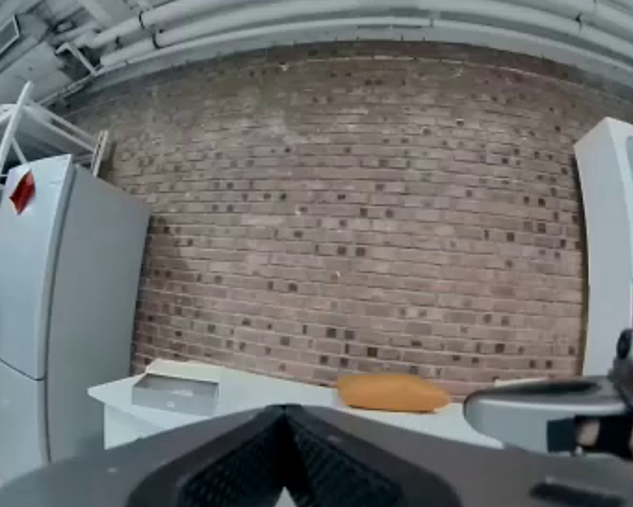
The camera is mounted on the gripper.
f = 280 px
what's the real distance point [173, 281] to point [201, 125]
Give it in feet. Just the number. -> 2.9
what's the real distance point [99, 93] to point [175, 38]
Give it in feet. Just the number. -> 3.1
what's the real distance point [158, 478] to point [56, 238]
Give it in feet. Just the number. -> 3.7
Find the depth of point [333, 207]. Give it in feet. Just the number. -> 4.1
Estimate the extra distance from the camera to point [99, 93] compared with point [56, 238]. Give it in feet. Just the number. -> 2.9
